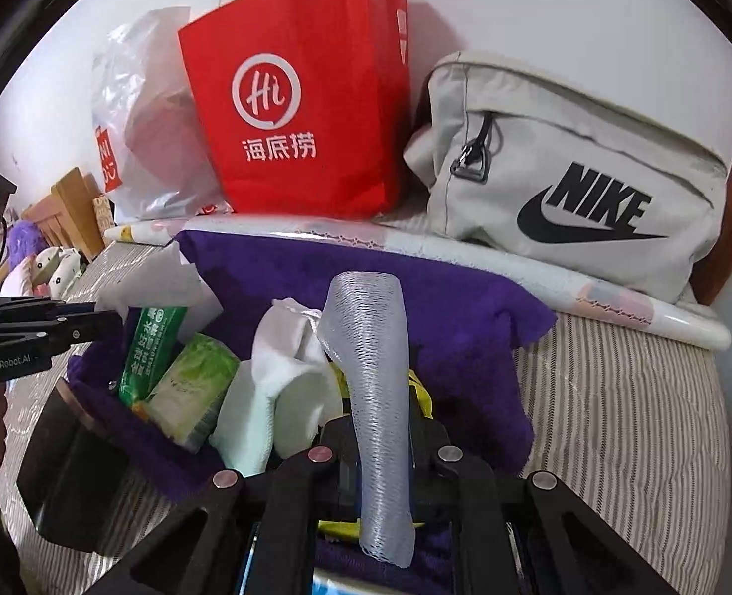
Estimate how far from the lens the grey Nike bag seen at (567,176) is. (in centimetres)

18.6 centimetres

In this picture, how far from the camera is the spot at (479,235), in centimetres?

24.4 centimetres

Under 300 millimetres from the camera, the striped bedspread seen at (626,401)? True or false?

true

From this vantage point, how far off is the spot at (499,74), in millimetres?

186 millimetres

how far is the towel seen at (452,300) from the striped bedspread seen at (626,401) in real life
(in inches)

6.5 inches

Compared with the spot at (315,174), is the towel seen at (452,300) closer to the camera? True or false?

true

